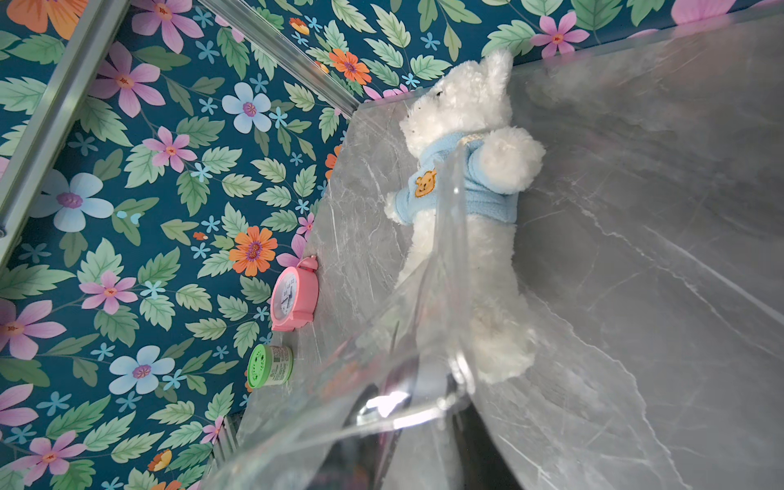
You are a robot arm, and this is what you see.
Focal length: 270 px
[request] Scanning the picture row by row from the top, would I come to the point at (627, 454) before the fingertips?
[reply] No.
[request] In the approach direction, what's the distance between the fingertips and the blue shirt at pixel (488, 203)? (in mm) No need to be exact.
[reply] Approximately 166 mm.
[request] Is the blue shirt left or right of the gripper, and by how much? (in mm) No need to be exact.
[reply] Right 71 mm.
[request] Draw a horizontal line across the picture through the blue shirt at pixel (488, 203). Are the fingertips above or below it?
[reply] Below.
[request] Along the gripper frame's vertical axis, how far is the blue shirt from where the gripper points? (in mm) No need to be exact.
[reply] Up 6 mm.
